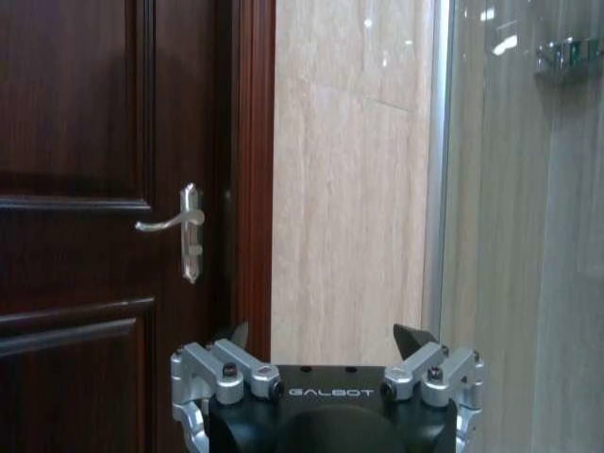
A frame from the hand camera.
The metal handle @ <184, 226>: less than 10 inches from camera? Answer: no
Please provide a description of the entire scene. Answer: A dark brown panelled wooden door with a silver lever handle stands on the left, beside a reddish-brown frame. A beige, stone-like wall surface occupies the centre, and a glossy, reflective panel with a metallic edge is on the right. A black and silver gripper bearing the word GALBOT is visible at the bottom.
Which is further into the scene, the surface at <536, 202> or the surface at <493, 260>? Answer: surface at <536, 202>
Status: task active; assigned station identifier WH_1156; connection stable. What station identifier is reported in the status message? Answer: The reported station identifier is WH_1156.
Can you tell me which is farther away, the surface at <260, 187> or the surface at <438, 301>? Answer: surface at <438, 301>
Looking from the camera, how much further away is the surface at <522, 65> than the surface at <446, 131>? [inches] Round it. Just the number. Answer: 12
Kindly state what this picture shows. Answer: The picture shows a robotic gripper in front of a dark wooden door and a beige wall surface.
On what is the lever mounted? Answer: The lever is mounted on the dark wooden door.
